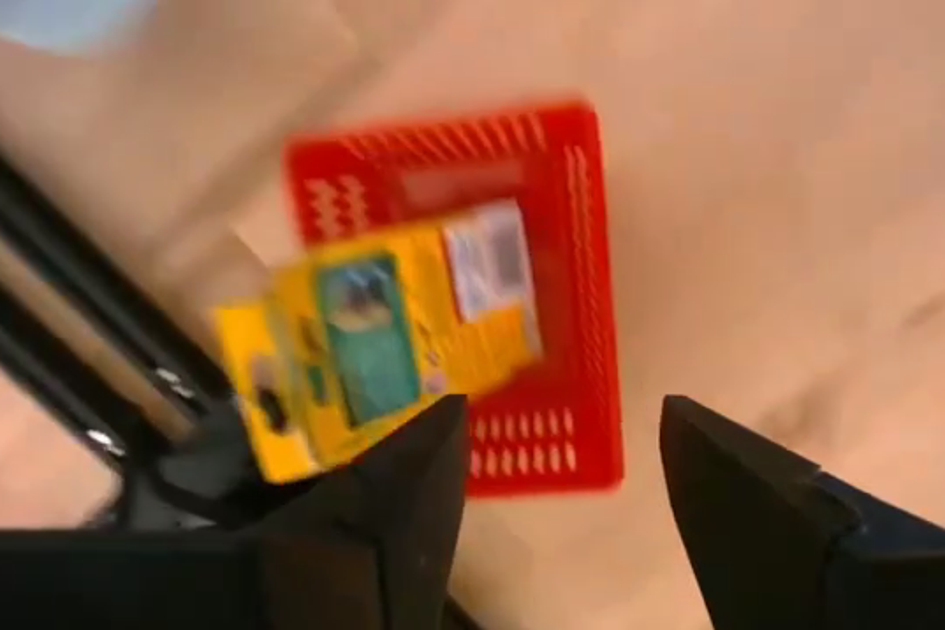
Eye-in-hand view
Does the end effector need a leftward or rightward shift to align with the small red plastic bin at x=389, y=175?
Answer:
left
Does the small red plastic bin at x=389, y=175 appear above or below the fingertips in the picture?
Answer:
above
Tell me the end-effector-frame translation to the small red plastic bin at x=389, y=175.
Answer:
left by 6.1 cm, up by 3.2 cm, forward by 14.6 cm
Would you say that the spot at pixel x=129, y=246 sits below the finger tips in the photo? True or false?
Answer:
false
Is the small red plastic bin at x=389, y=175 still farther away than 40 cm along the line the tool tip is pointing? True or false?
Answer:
false
